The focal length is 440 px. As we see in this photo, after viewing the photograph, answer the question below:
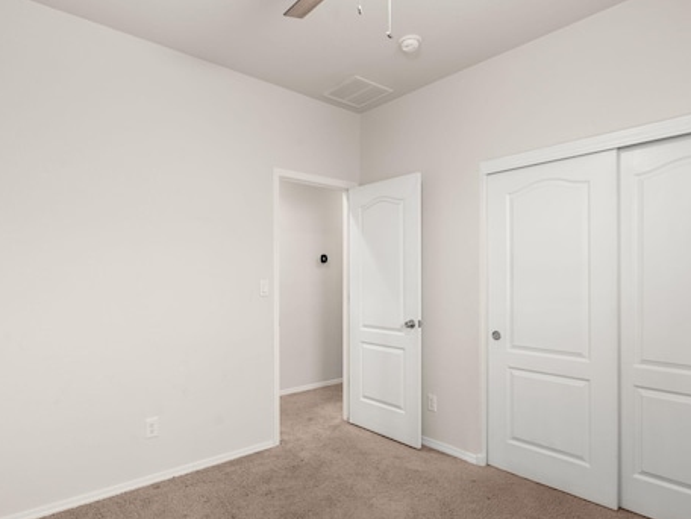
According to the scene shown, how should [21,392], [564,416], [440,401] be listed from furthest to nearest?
1. [440,401]
2. [564,416]
3. [21,392]

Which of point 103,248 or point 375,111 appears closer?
point 103,248

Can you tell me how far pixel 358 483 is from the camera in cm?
274

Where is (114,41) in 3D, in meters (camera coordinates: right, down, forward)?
(-1.39, -1.30, 2.66)

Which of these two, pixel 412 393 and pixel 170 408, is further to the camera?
pixel 412 393

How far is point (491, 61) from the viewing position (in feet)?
10.1

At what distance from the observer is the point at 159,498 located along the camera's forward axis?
2510mm

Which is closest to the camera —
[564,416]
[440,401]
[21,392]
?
[21,392]

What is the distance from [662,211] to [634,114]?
547 millimetres

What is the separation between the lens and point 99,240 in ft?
8.36

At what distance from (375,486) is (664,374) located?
1.72m

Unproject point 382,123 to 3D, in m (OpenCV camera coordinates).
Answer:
(0.31, -1.15, 3.84)

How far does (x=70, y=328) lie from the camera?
2428 millimetres

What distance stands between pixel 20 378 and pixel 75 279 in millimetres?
577

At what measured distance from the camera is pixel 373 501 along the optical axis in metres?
2.52

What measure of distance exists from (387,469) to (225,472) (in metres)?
1.08

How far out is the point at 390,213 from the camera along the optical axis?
11.7 ft

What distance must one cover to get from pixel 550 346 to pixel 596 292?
1.41 ft

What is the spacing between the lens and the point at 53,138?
7.91 ft

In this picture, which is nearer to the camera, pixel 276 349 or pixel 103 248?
pixel 103 248

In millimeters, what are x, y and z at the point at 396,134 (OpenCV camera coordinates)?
(411, -1028, 3716)

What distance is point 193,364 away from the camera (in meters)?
2.92

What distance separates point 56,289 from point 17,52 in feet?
4.15
